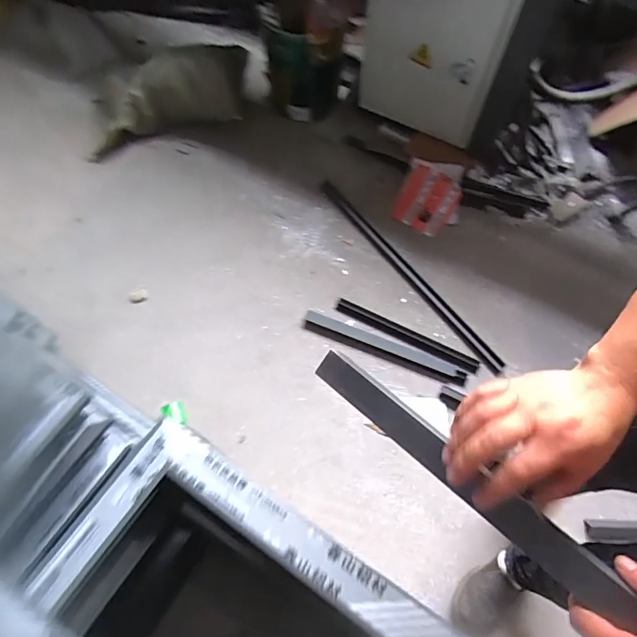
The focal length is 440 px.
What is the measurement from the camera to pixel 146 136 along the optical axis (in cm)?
160.7

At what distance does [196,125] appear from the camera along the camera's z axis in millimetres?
1617

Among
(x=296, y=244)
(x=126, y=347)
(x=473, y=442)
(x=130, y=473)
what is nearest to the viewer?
(x=473, y=442)

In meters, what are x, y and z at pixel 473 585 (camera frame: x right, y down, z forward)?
(0.358, 0.617, 1.023)

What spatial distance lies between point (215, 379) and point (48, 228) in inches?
30.92

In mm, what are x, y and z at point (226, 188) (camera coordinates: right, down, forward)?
(-308, -437, 1486)

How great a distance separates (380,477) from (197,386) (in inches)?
21.55

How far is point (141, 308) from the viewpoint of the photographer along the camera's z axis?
4.370 ft

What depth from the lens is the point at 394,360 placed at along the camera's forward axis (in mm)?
1249

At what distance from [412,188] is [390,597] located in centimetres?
140.6

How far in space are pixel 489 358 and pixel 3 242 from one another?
5.033 ft

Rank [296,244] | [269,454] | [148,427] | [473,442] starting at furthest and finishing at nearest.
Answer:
[296,244] > [269,454] > [148,427] > [473,442]

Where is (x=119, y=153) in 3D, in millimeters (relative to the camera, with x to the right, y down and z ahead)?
(-701, -581, 1558)

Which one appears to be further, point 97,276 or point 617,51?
point 617,51

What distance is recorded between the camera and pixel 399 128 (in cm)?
155.9

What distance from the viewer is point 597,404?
0.355m

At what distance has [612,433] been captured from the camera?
341mm

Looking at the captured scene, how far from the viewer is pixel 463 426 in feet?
1.220

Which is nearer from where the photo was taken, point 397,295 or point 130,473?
point 130,473

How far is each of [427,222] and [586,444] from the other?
122.7 cm

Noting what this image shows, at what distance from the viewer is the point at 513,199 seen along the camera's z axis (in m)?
1.483

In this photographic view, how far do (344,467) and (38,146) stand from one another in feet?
4.693

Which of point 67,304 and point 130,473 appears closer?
point 130,473
